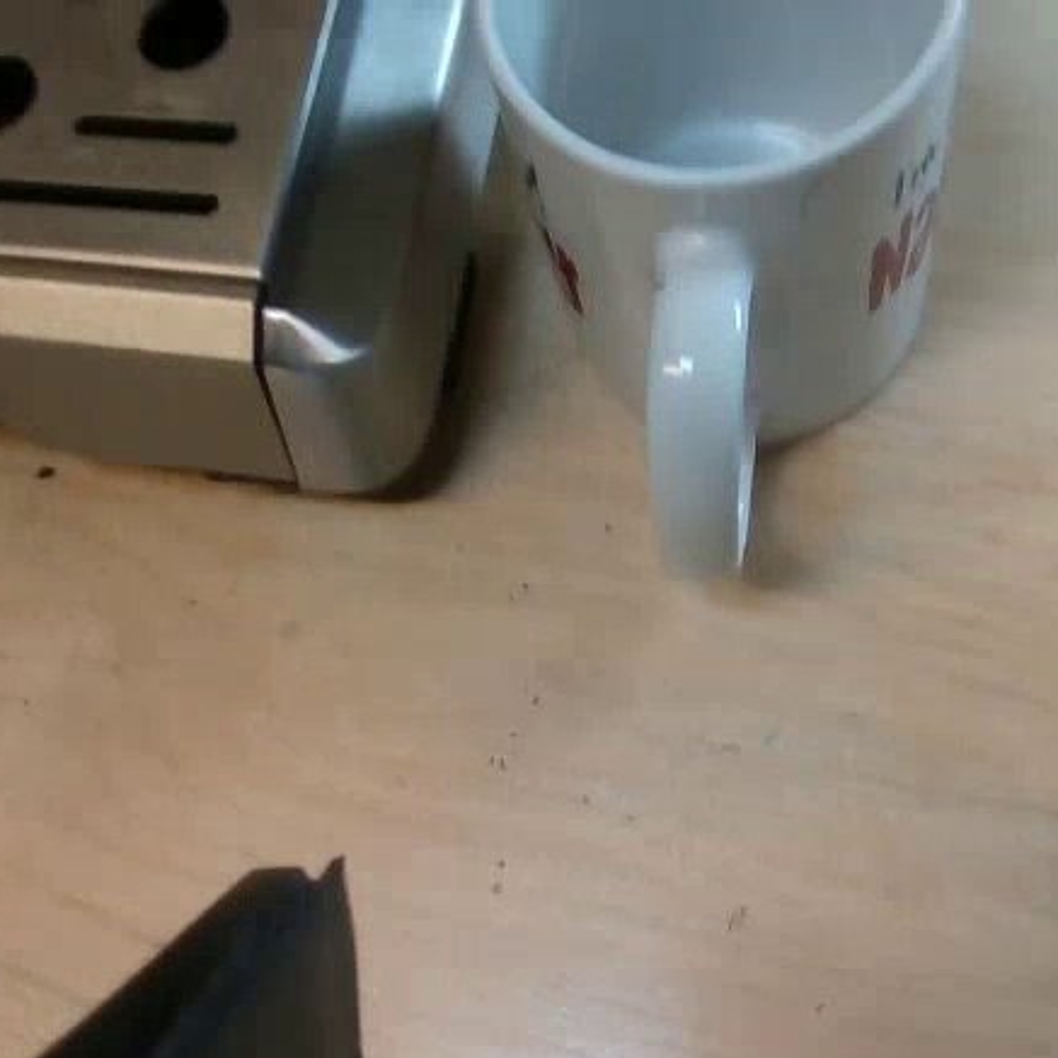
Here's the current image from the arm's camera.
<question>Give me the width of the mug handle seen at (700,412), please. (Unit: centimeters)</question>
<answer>1.8 centimeters wide.</answer>
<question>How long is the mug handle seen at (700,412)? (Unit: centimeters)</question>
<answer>Maybe 6.3 centimeters.</answer>
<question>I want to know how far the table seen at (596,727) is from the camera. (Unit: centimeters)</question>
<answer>The camera is 30.7 centimeters from the table seen at (596,727).</answer>
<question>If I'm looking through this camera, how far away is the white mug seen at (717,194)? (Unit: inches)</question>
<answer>I'd say 9.2 inches.</answer>
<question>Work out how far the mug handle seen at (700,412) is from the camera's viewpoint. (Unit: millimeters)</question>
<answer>Depth: 240 millimeters.</answer>
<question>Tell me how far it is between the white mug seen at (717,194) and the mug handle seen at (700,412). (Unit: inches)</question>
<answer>I'd say 1.3 inches.</answer>
